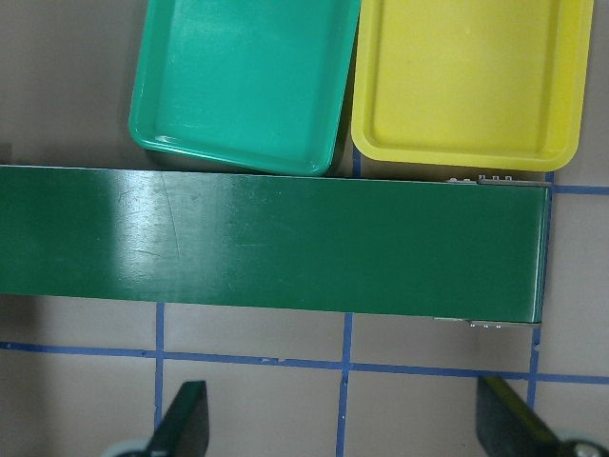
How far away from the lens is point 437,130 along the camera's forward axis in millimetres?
545

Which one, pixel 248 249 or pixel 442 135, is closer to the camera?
pixel 248 249

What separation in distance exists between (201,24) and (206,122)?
0.12 metres

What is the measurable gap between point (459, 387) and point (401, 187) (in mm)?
279

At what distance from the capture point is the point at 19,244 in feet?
1.67

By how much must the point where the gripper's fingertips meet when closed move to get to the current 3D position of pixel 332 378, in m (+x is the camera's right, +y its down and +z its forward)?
(0.022, 0.137, 0.415)

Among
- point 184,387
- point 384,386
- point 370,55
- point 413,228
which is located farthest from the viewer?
point 384,386

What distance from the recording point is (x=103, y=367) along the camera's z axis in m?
0.59

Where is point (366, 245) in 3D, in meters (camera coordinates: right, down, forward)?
(0.067, 0.018, 0.489)

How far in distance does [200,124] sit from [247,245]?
17.6cm

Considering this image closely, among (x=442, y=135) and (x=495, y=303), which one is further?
(x=442, y=135)

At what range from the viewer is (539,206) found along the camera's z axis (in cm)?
47.7

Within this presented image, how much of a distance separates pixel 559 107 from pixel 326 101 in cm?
27.6

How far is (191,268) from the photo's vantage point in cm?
50.1

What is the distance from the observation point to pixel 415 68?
1.777ft

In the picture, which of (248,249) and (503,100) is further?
(503,100)

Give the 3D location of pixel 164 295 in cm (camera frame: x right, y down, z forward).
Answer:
(-16.2, 7.6, 50.3)

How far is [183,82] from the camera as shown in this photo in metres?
0.56

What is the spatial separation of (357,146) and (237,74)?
17.7cm

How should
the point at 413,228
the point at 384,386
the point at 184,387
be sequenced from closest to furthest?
the point at 184,387 → the point at 413,228 → the point at 384,386

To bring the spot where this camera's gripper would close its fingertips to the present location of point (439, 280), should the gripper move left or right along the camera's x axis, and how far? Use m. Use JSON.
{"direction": "right", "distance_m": 0.134}

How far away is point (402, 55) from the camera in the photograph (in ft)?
1.78

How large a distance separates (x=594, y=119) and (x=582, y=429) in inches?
15.47

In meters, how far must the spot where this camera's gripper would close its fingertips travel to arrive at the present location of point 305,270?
0.33

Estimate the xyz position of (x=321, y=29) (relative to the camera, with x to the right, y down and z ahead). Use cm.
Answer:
(1.8, -24.4, 54.3)

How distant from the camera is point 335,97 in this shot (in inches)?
20.73

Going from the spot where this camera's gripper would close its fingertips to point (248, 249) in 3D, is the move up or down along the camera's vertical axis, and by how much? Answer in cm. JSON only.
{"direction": "up", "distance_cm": 3.4}
